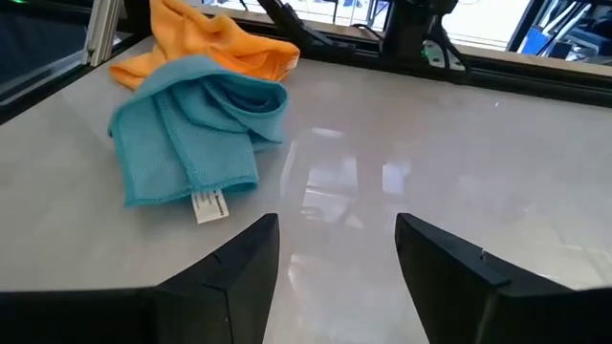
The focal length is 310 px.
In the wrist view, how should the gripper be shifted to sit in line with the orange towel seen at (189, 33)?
left 0.146 meters; up 0.081 meters
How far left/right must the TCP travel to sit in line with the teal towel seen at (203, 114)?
left 0.089 meters
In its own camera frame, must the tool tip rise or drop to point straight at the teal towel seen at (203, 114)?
up
